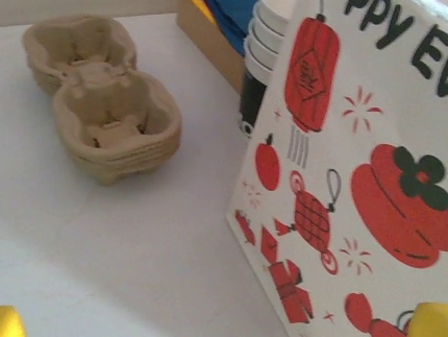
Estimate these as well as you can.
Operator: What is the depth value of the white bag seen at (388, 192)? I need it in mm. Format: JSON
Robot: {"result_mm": 194}
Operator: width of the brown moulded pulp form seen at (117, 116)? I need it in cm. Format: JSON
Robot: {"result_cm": 10.7}
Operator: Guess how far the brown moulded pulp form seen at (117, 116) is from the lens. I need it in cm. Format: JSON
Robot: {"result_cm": 41.2}
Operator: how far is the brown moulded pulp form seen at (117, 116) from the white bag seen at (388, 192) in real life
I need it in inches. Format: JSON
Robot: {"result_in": 11.4}
